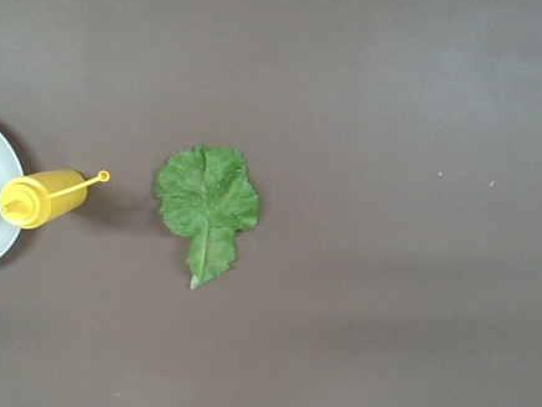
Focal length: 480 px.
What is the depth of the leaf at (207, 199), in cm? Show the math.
Physical span ≈ 13.8 cm
Edge pixels: (187, 150), (232, 259)
Span in pixels = √((232 − 187)² + (259 − 150)²) = 118 px
Depth = focal length × physical span / span in pixels = 480 × 13.8 / 118 = 56.1 cm
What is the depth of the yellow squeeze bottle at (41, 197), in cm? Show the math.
Physical span ≈ 9.9 cm
Edge pixels: (0, 211), (108, 175)
Span in pixels = √((108 − 0)² + (211 − 175)²) = 114 px
Depth = focal length × physical span / span in pixels = 480 × 9.9 / 114 = 41.7 cm
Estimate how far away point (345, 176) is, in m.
0.567
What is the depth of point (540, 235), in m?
0.583
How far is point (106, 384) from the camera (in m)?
0.628
